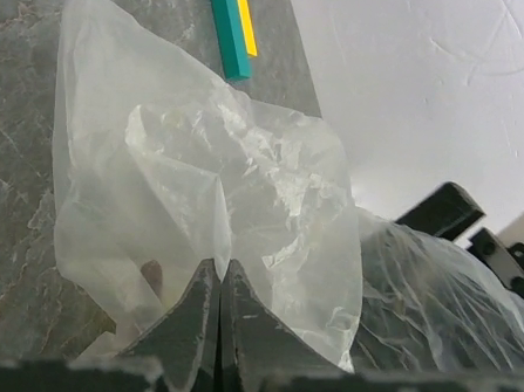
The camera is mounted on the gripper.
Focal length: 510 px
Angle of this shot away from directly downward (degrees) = 69°
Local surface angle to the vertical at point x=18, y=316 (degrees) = 90°
